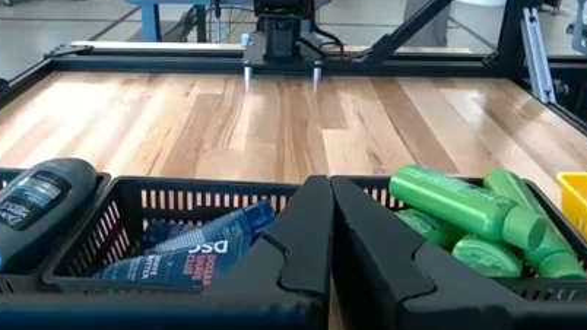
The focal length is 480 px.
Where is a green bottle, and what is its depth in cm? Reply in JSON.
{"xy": [462, 203], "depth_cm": 29.6}
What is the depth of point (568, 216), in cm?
35.3
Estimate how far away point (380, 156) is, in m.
0.520
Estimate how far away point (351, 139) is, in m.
0.558
